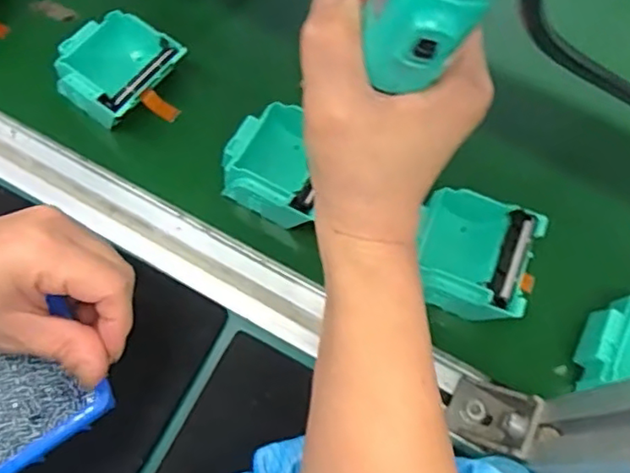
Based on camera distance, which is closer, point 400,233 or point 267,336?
point 400,233

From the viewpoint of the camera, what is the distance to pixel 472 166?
17.43 inches

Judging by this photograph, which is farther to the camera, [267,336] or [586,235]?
[586,235]

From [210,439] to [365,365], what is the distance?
0.139 metres

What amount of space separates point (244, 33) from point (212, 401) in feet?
0.935

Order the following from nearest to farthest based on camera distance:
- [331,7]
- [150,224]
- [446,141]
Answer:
1. [331,7]
2. [446,141]
3. [150,224]

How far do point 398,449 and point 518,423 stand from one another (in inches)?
4.59

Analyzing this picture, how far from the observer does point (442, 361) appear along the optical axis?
0.398 m

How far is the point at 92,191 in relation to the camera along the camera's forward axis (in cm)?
41.9

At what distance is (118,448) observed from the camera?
0.358 m

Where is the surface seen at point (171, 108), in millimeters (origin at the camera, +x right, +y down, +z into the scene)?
(-108, -96, 445)

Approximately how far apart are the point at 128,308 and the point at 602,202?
35.7cm

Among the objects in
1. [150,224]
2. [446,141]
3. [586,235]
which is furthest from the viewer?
[586,235]

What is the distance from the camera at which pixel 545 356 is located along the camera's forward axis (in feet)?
1.365

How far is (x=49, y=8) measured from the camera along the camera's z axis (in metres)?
0.474

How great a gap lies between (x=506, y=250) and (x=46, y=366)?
293 millimetres

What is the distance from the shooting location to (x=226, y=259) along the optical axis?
0.409m

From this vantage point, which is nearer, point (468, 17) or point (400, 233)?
point (468, 17)

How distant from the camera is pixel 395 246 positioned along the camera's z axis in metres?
0.273

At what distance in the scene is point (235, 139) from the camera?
412 millimetres

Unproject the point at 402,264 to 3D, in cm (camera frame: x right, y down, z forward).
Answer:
(3.9, 1.2, 27.4)

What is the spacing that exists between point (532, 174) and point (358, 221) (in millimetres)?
245

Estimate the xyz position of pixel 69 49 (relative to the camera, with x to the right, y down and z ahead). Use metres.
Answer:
(-0.178, -0.136, 0.427)
